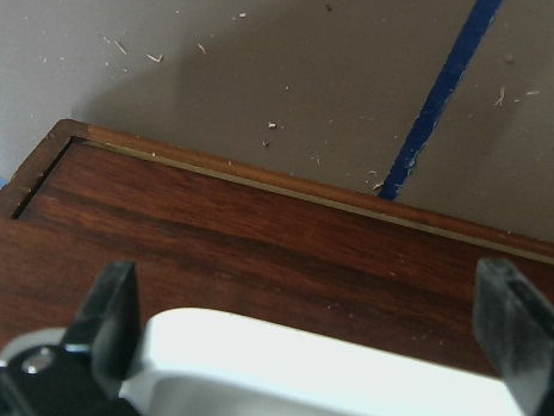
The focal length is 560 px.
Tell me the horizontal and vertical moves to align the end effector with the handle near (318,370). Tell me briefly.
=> Approximately 0.3 centimeters to the right and 2.4 centimeters down.
